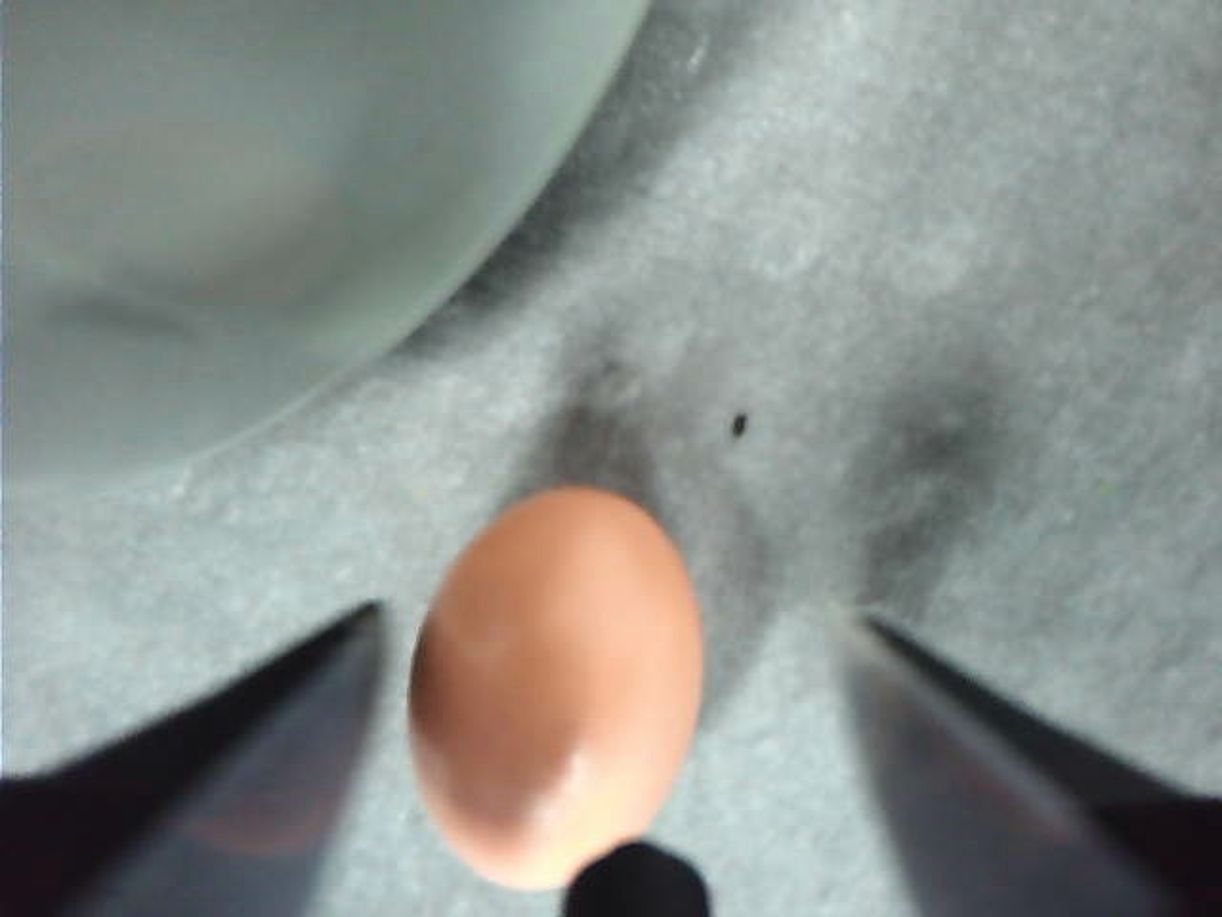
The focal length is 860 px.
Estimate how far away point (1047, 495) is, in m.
0.135
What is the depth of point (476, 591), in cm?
11.9
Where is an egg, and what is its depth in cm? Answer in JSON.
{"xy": [558, 663], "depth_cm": 11.4}
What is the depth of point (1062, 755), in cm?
8.9
